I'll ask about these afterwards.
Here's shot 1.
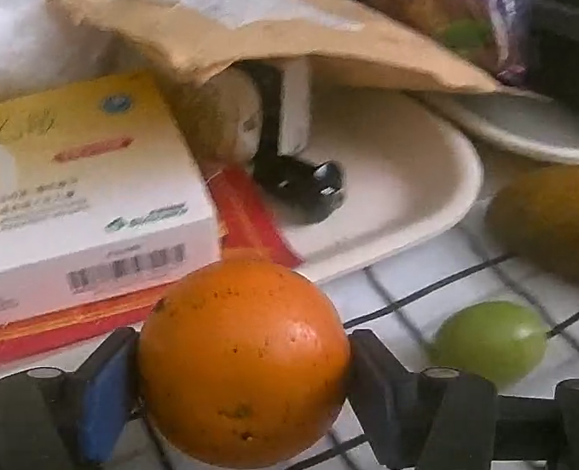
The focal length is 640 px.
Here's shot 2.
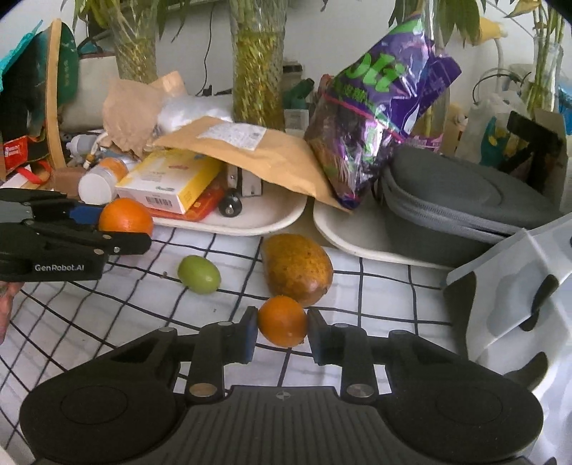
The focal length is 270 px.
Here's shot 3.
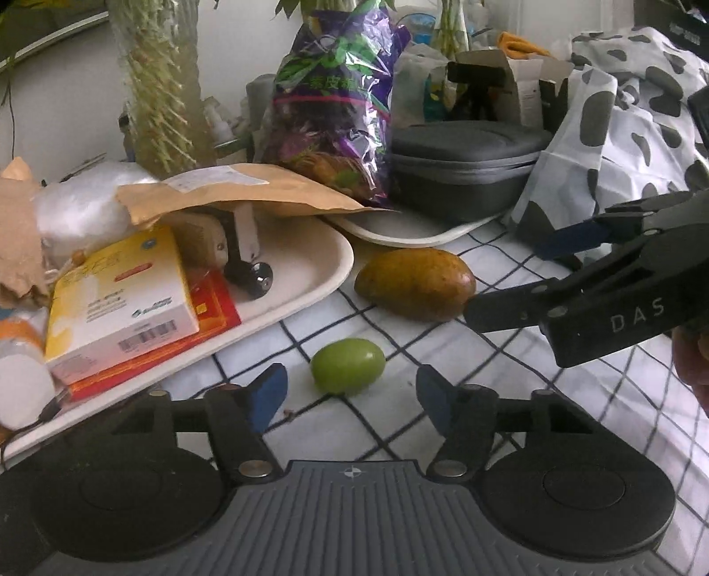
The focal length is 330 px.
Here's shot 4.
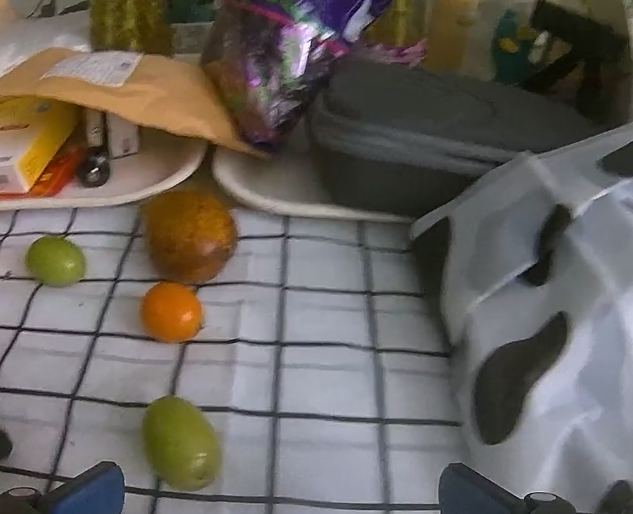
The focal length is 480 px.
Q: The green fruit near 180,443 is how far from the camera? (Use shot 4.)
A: 16.0 centimetres
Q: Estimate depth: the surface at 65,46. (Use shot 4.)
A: 35.4 centimetres
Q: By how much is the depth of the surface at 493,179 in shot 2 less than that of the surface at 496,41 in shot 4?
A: 18.0 centimetres
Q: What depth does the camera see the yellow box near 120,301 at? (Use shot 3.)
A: 16.9 centimetres
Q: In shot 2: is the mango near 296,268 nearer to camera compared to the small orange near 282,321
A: no
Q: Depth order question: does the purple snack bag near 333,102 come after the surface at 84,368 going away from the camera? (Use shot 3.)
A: yes
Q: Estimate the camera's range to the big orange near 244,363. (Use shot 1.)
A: 12.5 centimetres
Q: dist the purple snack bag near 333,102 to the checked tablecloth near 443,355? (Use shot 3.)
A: 21.1 centimetres
